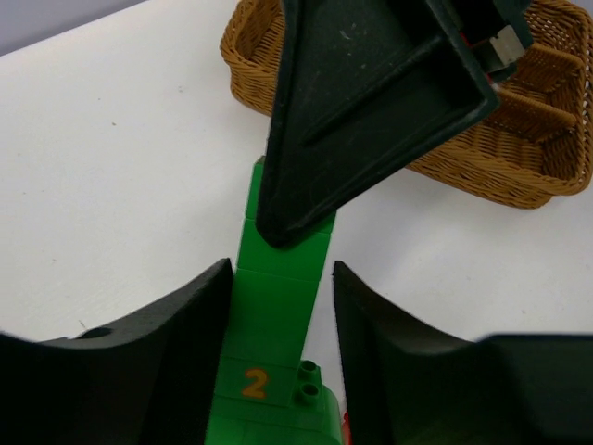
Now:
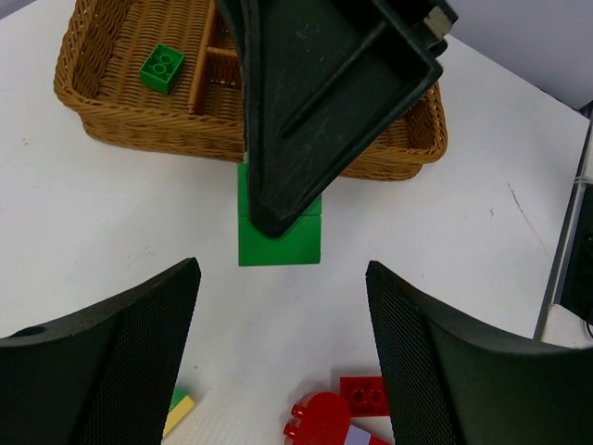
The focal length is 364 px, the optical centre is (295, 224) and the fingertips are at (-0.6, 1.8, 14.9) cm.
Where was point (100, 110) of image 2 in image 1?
[254, 71]
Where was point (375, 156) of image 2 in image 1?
[505, 174]
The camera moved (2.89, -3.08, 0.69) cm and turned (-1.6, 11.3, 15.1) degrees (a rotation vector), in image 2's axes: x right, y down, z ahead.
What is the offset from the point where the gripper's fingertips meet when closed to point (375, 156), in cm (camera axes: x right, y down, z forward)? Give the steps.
In image 1: (505, 174)
Lens distortion: small
Corrected for the turn = (505, 174) rotated by (1.6, -11.3, -15.1) degrees = (400, 128)
Shift in y = 128 - 156 = -28 px
Pixels from centre = 128 - 224 = -96 px
Depth = (focal length * move down - pixels from centre * move ahead) / shift = (364 * (-3.08) - (-96) * 0.69) / (-28) = (-1121.12 - (-66.24)) / (-28) = -1054.88 / (-28) = 37.7 cm
Right of the camera = (x - centre x) * depth / focal length = (375 - 295) * 37.7 / 364 = 8.3 cm
Down from the camera = (y - centre y) * depth / focal length = (156 - 224) * 37.7 / 364 = -7.0 cm
From the fingertips = (right, down, depth) - fingertips = (8.3, -7.0, 37.7) - (-0.6, 1.8, 14.9) = (8.9, -8.8, 22.8) cm
Between the fingers? no
